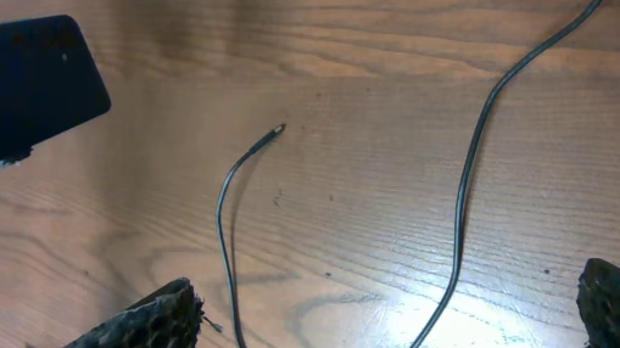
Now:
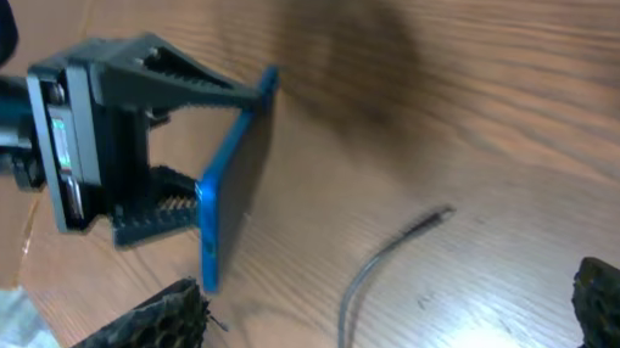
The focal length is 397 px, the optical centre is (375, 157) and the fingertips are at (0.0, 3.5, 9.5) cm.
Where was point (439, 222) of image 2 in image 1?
[276, 137]
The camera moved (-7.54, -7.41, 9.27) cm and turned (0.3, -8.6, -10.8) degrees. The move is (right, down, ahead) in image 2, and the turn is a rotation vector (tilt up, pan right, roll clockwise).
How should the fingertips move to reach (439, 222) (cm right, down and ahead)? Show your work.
In image 1: (276, 137)
Lens distortion: small
Without the rotation = (276, 137) rotated by (-0.3, 8.6, 10.8) degrees = (342, 127)
Shift in x = 342 - 439 = -97 px
Pixels from centre = 342 - 375 = -33 px
Depth = (focal length * move right - pixels from centre * move ahead) / shift = (397 * (-7.54) - (-33) * 9.27) / (-97) = (-2993.38 - (-305.91)) / (-97) = -2687.47 / (-97) = 27.7 cm
Right of the camera = (x - centre x) * depth / focal length = (439 - 375) * 27.7 / 397 = 4.5 cm
Down from the camera = (y - centre y) * depth / focal length = (222 - 157) * 27.7 / 397 = 4.5 cm
Offset = (right, down, depth) - fingertips = (4.5, 4.5, 27.7) - (0.0, 3.5, 9.5) = (4.5, 1.0, 18.2) cm
Between the fingers? no
